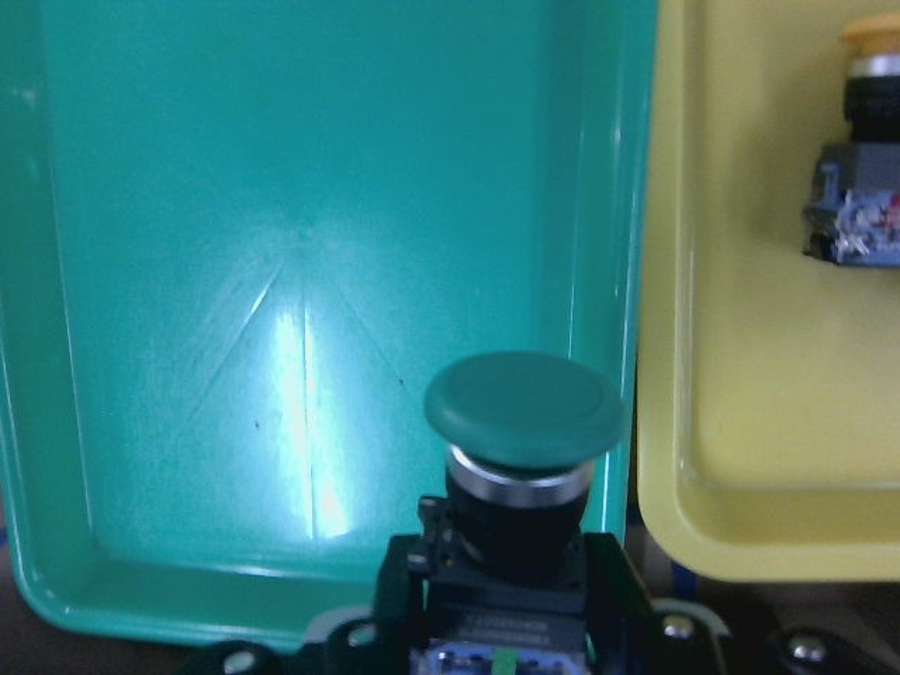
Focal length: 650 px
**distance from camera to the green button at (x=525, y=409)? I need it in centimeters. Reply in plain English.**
From the look of it, the green button at (x=525, y=409) is 13.3 cm from the camera.

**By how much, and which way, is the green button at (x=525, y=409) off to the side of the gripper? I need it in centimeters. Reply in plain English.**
The left-right offset of the green button at (x=525, y=409) with respect to the end effector is 0.3 cm right.

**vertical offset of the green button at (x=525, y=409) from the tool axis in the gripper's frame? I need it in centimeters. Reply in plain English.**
From the hand camera's perspective, the green button at (x=525, y=409) is offset from the gripper centerline by 4.6 cm up.

